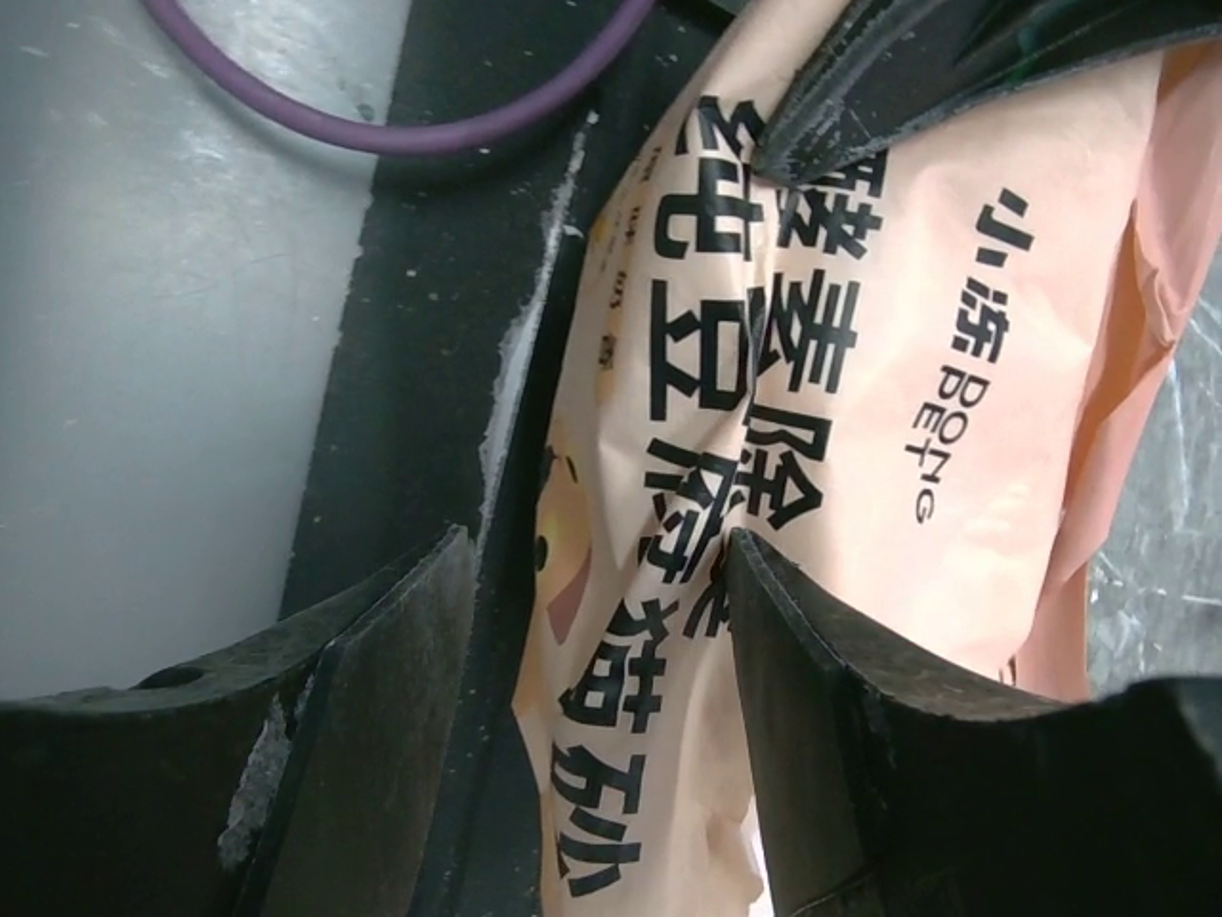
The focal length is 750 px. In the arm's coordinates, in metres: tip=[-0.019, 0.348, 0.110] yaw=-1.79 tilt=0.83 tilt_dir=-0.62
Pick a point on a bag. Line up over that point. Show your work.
Bag: at (837, 367)
Going straight down, the gripper lands at: (598, 547)
Gap right in the image ≈ 0.038 m
Gap up in the image ≈ 0.035 m
Image right, in the arm's axes = (cos(yaw), sin(yaw)) = (cos(-1.79), sin(-1.79)) = (-0.217, -0.976)
Image up, in the arm's axes = (-sin(yaw), cos(yaw)) = (0.976, -0.217)
Move = gap right × image right + gap up × image up = 0.038 × (-0.217, -0.976) + 0.035 × (0.976, -0.217) = (0.026, -0.045) m
Goal = tip + move = (-0.019, 0.348) + (0.026, -0.045) = (0.007, 0.303) m
Distance to move = √(0.026² + (-0.045)²) = 0.052 m
Lined up before the move (within 0.02 m)? 0.052 ≥ 0.02, so no
